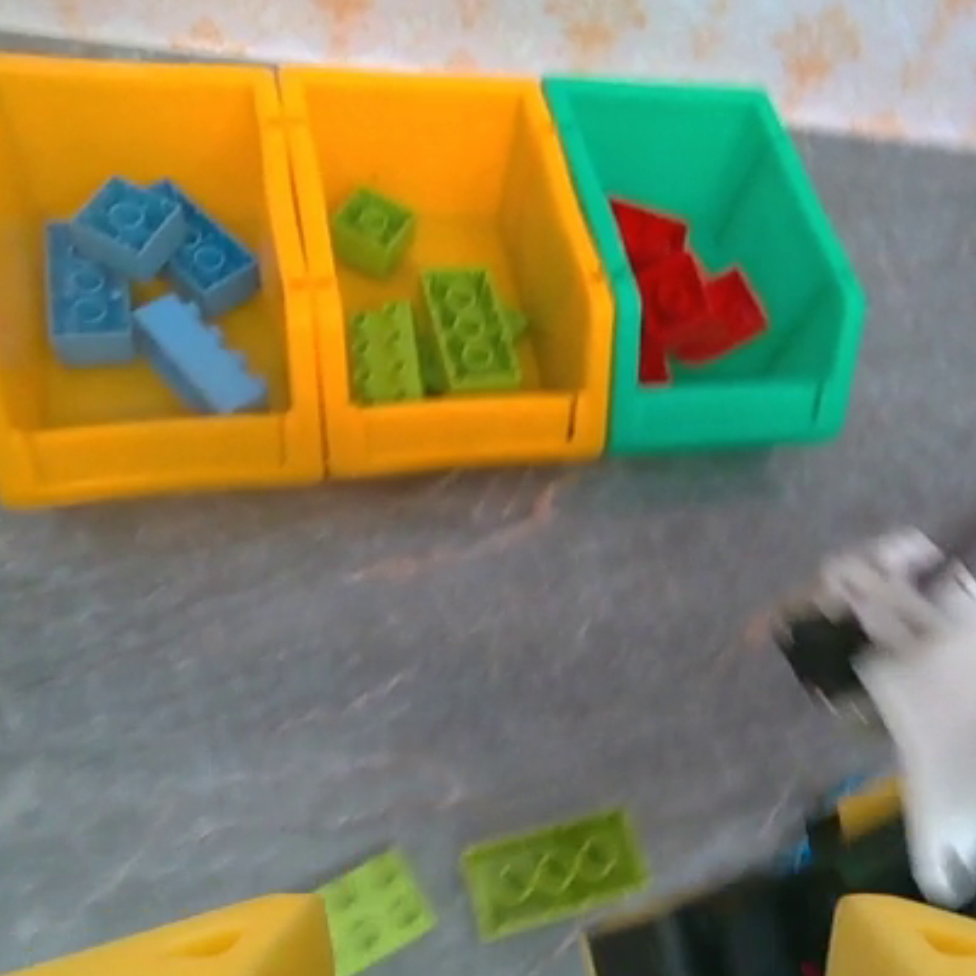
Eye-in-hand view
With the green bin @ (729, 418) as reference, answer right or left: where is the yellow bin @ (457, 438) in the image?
Left.
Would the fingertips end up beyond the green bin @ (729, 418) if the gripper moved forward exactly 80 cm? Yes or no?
Yes.
